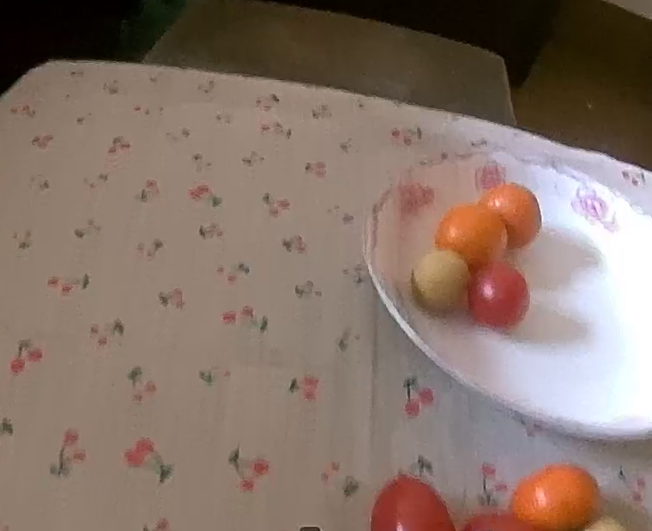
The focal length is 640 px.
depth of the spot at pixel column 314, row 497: 0.220 m.
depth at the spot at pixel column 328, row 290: 0.296 m.
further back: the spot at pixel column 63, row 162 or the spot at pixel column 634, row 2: The spot at pixel column 634, row 2.
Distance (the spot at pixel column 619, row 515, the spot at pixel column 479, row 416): 0.074 m.
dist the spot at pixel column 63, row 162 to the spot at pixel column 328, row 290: 0.170 m.
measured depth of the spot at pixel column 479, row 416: 0.258 m.
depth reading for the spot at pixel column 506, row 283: 0.275 m.
